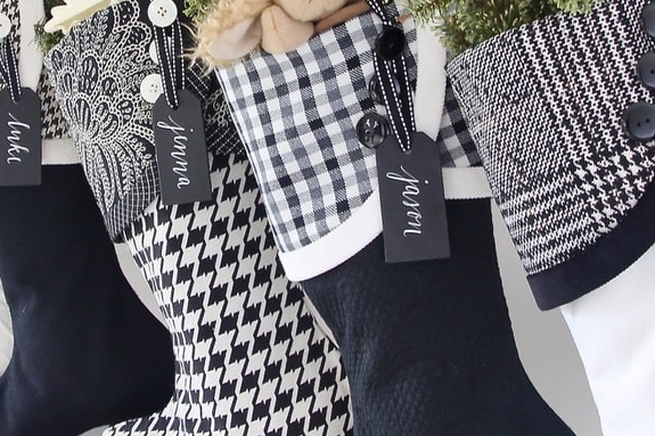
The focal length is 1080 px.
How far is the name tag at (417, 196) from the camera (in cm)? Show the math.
Opposite edges: (416, 131), (428, 261)
True size ≈ 9.1 cm
Size in the image = √((428 - 416)² + (261 - 131)²) = 131 px
Depth = focal length × true size / size in the image = 1080 × 9.1 / 131 = 75.0 cm
